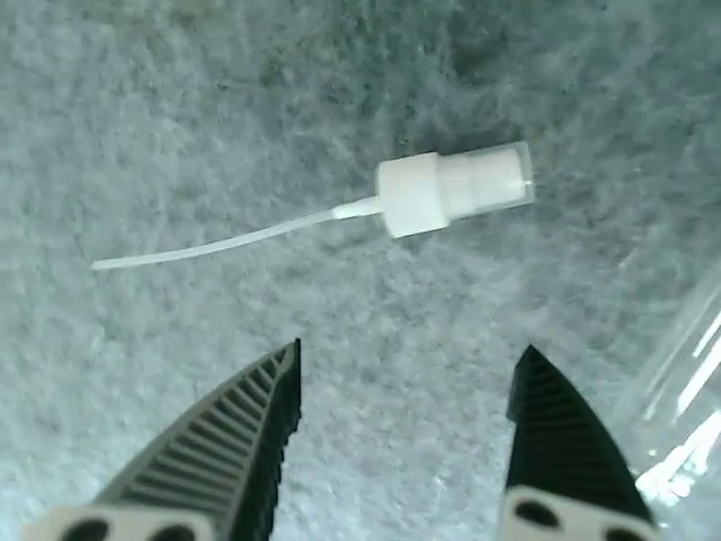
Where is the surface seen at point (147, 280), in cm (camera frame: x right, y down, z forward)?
(-9.3, 0.3, 22.3)

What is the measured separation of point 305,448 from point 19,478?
0.224m

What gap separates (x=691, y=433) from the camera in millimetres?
168

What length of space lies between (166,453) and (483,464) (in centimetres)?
14.3

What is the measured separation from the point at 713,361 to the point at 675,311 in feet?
0.064

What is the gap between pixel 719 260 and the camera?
0.147 metres

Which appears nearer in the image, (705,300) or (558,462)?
(558,462)

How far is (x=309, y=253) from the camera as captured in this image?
18.9 cm

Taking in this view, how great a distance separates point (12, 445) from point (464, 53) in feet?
1.107

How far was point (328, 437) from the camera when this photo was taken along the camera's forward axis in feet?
0.721

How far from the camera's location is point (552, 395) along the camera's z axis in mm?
107

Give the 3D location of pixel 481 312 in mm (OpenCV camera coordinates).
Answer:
(43, 14, 178)

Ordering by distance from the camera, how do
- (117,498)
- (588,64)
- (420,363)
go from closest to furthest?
(117,498), (588,64), (420,363)

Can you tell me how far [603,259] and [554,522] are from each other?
0.107 m

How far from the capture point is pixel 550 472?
84 mm

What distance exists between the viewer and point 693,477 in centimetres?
17.2

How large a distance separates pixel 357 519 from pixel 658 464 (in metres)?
0.127

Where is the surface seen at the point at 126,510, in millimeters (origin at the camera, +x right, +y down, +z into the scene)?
(-35, 35, 76)

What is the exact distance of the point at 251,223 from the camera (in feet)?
0.635

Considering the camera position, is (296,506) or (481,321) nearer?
(481,321)

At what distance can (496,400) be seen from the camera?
188 millimetres

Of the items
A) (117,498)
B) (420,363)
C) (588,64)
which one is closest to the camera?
(117,498)
